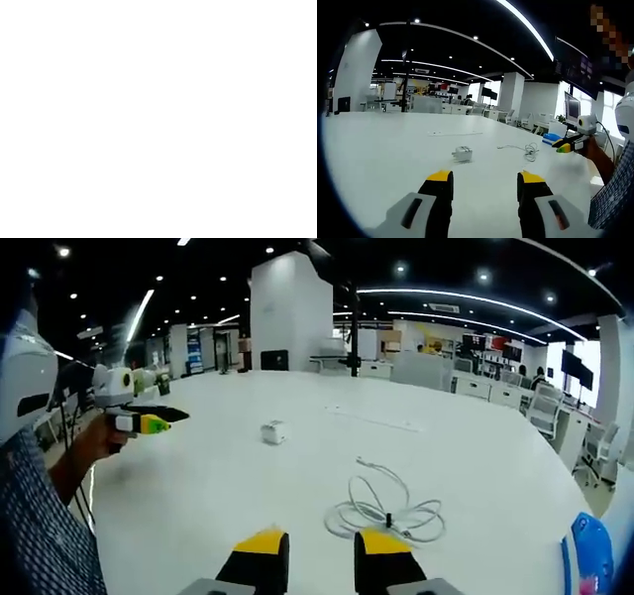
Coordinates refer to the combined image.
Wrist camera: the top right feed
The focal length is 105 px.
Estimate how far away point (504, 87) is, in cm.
467.9
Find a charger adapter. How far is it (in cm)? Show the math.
Location: (462, 154)
Opposite edges: (452, 155), (472, 153)
Apparent size = sqrt((472 - 452)^2 + (155 - 153)^2) = 20 px
Physical size ≈ 5.6 cm
Depth = focal length * physical size / apparent size = 105 * 5.6 / 20 = 29.4 cm
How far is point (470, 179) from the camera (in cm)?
21.4
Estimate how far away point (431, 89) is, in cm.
458.6
